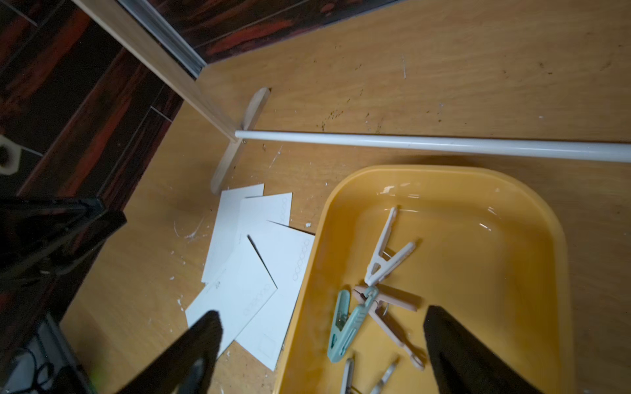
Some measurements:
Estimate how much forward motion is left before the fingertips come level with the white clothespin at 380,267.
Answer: Approx. 109 mm
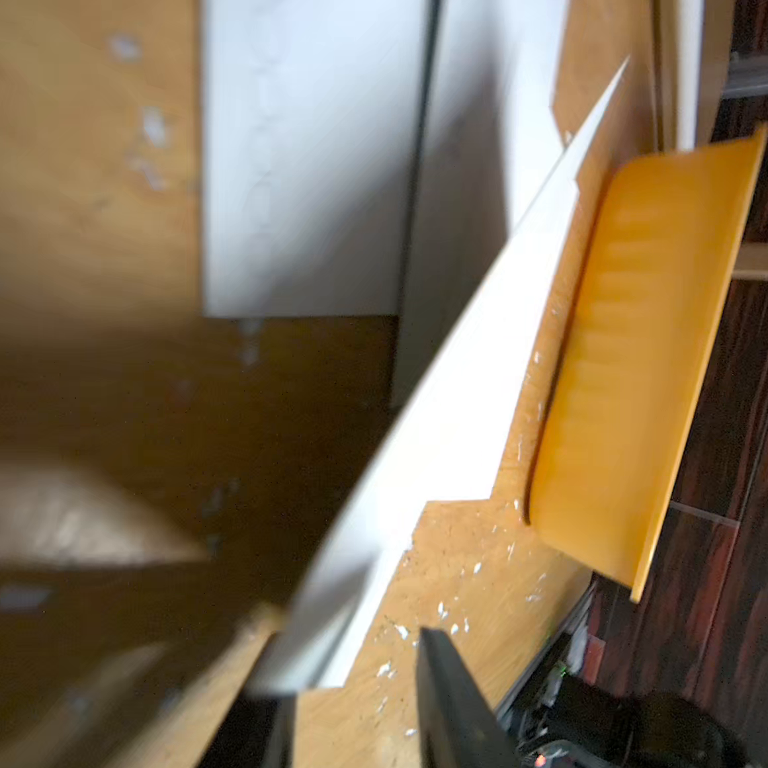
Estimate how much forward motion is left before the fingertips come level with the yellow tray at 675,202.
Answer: Approx. 180 mm
